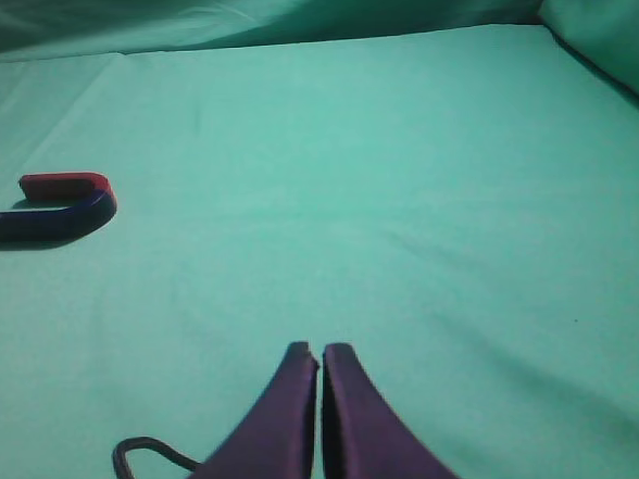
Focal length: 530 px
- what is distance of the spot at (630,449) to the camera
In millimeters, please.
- 244mm.
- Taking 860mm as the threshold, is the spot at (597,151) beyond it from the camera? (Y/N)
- N.
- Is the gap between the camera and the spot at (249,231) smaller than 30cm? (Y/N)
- N.
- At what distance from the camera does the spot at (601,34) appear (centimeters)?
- 55.0cm.
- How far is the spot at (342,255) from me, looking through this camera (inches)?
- 14.0in.
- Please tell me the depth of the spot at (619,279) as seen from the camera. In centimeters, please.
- 32.8cm.
